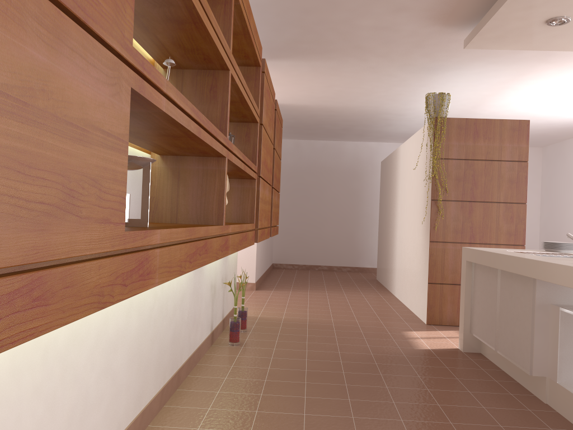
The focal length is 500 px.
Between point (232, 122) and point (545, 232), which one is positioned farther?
point (545, 232)

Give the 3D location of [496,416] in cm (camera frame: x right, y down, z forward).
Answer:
(107, 103, 252)

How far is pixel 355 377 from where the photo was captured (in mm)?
3066

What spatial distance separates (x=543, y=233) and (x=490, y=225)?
17.2 feet

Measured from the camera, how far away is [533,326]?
9.03 feet

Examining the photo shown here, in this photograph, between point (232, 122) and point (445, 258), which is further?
point (445, 258)

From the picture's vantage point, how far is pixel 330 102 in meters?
6.43

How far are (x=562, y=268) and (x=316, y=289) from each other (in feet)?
15.3

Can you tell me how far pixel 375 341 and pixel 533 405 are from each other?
1.46 m

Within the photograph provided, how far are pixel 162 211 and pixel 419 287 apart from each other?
3786mm

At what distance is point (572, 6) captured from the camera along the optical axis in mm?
3097

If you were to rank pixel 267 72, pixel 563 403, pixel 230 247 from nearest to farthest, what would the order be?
pixel 230 247, pixel 563 403, pixel 267 72

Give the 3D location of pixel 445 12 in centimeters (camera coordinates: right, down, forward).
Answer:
(115, -146, 359)

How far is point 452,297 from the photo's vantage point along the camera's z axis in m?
4.76

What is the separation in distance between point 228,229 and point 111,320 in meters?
0.56

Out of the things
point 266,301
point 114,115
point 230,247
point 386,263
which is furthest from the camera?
point 386,263

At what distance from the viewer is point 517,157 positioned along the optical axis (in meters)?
4.74

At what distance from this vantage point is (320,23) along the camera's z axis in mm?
3869

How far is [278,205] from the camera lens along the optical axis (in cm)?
504

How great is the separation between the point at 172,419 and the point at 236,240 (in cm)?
90

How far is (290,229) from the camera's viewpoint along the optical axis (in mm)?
9566

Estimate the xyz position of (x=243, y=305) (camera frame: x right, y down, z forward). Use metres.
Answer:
(-0.36, 0.76, 4.17)

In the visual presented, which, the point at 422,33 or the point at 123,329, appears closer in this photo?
the point at 123,329
